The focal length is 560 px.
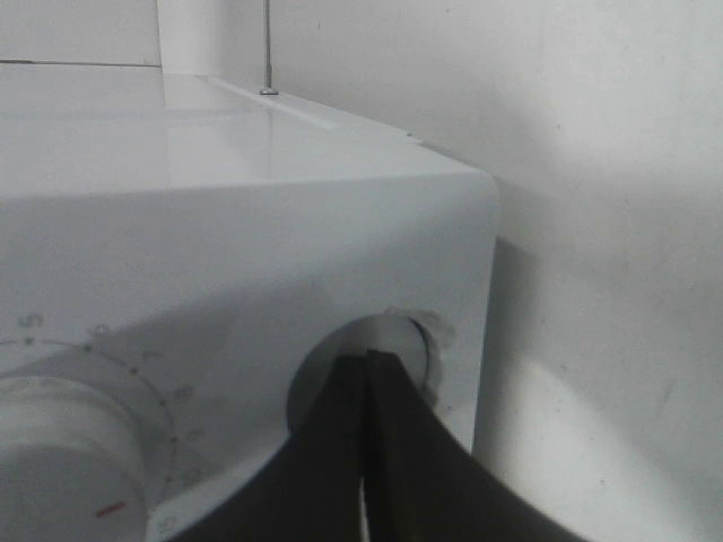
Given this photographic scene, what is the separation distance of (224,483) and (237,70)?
363mm

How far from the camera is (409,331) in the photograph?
12.7 cm

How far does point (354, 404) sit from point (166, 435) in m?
0.04

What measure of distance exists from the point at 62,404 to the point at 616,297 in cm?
10.6

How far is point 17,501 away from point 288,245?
5.8 cm

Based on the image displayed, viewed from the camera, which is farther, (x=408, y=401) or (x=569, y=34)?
(x=569, y=34)

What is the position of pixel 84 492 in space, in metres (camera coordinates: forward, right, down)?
(0.088, -0.043, 0.038)

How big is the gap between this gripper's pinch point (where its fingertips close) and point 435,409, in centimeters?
2.6

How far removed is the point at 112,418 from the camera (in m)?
0.10

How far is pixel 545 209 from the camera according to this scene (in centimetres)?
13.7

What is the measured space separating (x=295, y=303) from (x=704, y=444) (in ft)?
0.26

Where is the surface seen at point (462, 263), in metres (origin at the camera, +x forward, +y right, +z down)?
(0.129, 0.023, 0.003)

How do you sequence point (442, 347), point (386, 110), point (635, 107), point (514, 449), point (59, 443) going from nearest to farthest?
1. point (59, 443)
2. point (635, 107)
3. point (442, 347)
4. point (514, 449)
5. point (386, 110)

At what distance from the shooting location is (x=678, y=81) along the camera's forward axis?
10.2 cm

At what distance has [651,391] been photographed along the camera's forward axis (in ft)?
0.37

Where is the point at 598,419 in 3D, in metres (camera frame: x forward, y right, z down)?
(0.126, 0.053, 0.038)

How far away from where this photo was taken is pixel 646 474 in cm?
11.6

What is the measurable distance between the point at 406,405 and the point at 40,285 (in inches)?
2.44

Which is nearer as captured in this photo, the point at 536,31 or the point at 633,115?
the point at 633,115

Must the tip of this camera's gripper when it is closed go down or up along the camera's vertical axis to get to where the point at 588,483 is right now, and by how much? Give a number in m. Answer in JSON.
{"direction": "down", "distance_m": 0.023}

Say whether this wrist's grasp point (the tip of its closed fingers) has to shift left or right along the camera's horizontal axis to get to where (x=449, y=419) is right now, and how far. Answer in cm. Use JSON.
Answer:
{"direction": "right", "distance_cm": 2.2}

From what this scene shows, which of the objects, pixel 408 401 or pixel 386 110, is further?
pixel 386 110

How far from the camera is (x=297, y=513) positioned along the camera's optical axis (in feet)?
0.21

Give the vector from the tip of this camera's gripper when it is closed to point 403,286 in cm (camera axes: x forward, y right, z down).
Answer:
(0.2, 0.9, -2.3)

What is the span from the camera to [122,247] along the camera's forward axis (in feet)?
0.31

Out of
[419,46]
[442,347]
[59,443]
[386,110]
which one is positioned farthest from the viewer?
[386,110]

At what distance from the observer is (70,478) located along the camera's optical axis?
87mm
